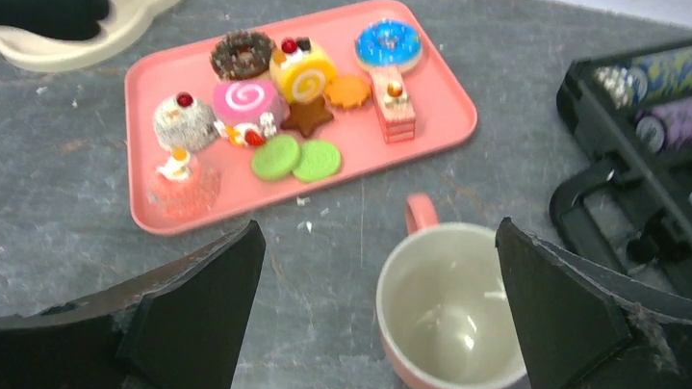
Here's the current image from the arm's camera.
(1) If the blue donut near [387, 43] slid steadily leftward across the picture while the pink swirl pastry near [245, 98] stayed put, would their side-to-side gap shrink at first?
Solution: yes
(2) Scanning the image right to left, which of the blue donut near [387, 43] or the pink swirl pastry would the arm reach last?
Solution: the pink swirl pastry
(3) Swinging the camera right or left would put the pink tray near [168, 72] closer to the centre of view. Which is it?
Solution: left
